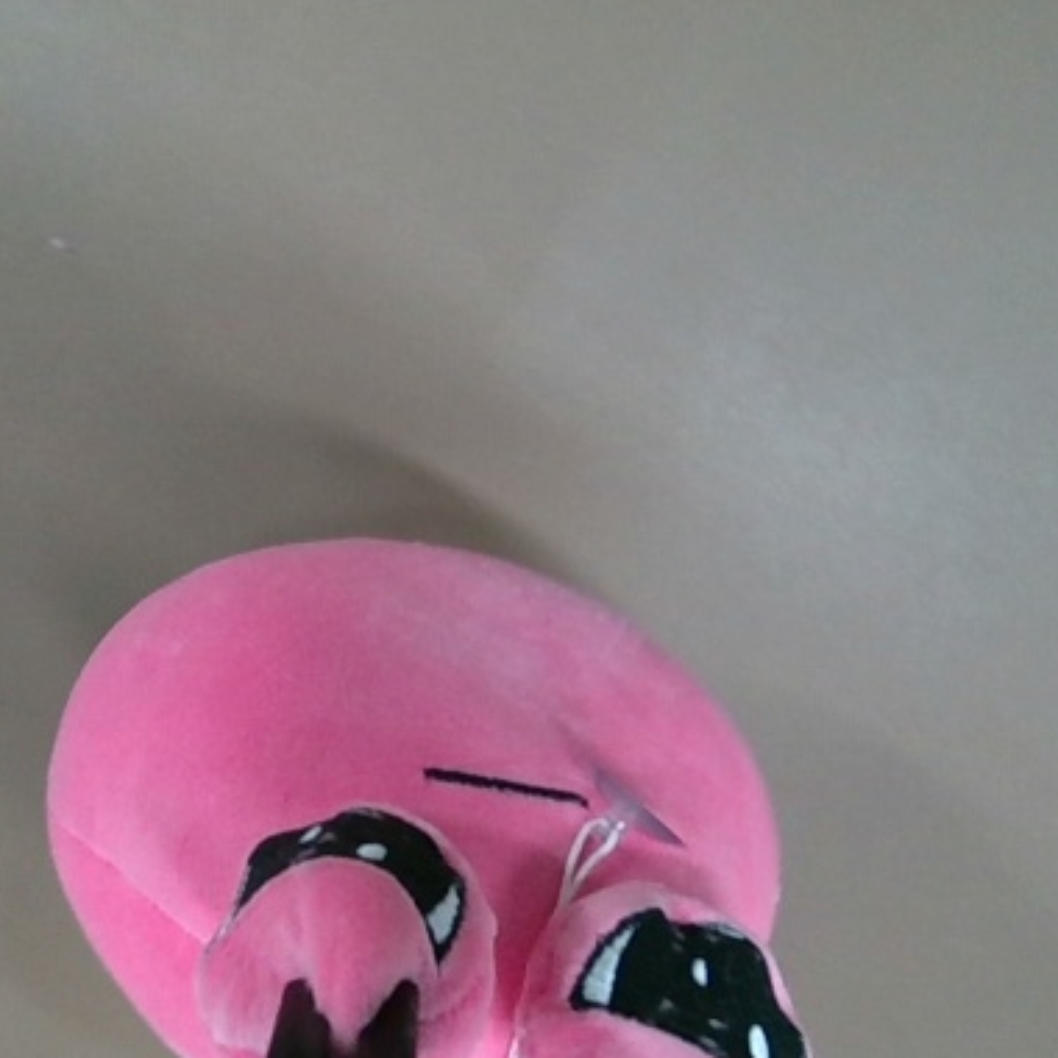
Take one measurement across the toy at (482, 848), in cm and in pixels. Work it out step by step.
Real size ≈ 21.3 cm
Edges: (57, 749), (773, 917)
Size in pixels = √((773 − 57)² + (917 − 749)²) = 735 px
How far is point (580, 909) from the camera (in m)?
0.19
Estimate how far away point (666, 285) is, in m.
0.41
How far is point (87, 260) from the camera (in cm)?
44.8
